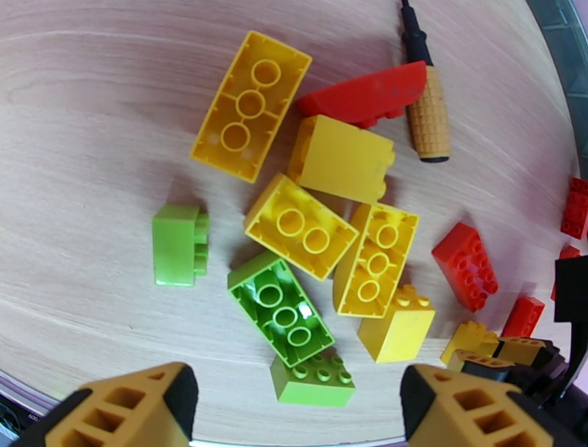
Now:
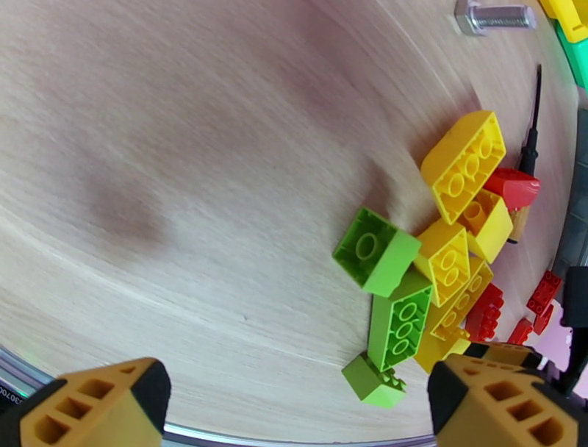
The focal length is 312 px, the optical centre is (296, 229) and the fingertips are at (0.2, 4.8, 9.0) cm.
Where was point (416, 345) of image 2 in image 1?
[324, 331]
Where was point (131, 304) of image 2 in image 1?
[58, 328]
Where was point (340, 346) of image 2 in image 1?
[245, 343]
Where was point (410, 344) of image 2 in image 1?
[312, 331]
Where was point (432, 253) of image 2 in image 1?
[250, 221]
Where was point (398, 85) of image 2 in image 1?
[147, 84]
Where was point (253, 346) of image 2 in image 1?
[154, 352]
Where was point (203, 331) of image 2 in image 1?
[111, 343]
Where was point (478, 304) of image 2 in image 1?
[439, 258]
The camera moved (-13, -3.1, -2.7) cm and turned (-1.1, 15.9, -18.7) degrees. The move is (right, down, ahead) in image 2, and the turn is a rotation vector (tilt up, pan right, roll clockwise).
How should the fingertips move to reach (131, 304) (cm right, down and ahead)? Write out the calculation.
Same point in image 1: (58, 328)
Lens distortion: too large to triangulate
Depth by eye ≈ 12.9 cm
Right of the camera ≈ -7.9 cm
Down from the camera ≈ 3.5 cm
From the fingertips = (right, down, depth) - fingertips = (-7.9, 3.5, 12.9) - (0.2, 4.8, 9.0) = (-8.1, -1.3, 3.9) cm
Between the fingers? no
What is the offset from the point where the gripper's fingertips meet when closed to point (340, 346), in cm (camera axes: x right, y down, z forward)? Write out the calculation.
Same point in image 1: (245, 343)
Lens distortion: small
Without the rotation = (245, 343) rotated by (1.1, -15.9, 18.7) degrees = (113, 309)
Disparity in x = 113 - 340 = -227 px
Pixels from centre = 113 - 296 = -183 px
Depth = (focal length * move right - pixels from centre * move ahead) / disparity = (312 * (-13) - (-183) * (-2.7)) / (-227) = (-4056 - 494.1) / (-227) = -4550.1 / (-227) = 20.0 cm
Right of the camera ≈ 3.0 cm
Down from the camera ≈ 8.0 cm
From the fingertips = (right, down, depth) - fingertips = (3.0, 8.0, 20.0) - (0.2, 4.8, 9.0) = (2.8, 3.2, 11.0) cm
Between the fingers? no
